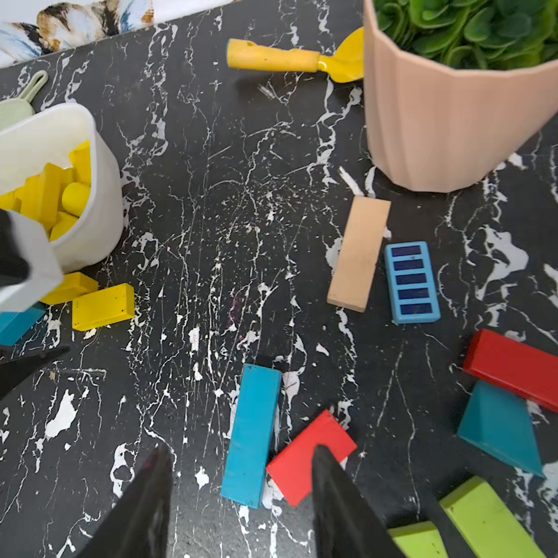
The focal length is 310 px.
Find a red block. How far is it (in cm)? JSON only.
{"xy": [511, 365], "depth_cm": 20.4}
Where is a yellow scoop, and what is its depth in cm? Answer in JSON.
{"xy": [247, 56], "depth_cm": 33.6}
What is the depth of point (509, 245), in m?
0.24
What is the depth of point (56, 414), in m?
0.30
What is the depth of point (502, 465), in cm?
20.3
